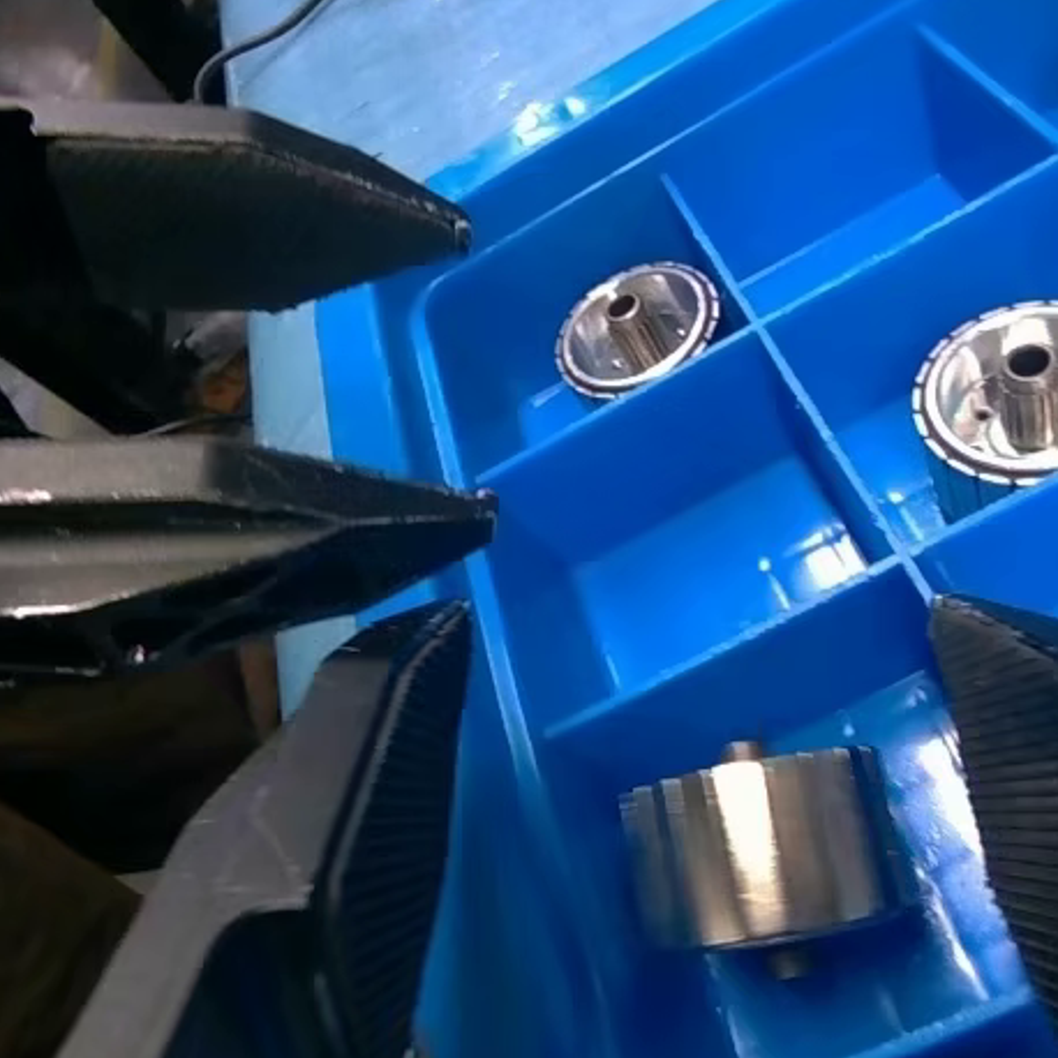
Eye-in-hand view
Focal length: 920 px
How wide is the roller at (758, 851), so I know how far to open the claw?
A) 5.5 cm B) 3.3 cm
B) 3.3 cm
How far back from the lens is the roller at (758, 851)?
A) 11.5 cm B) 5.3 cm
A) 11.5 cm
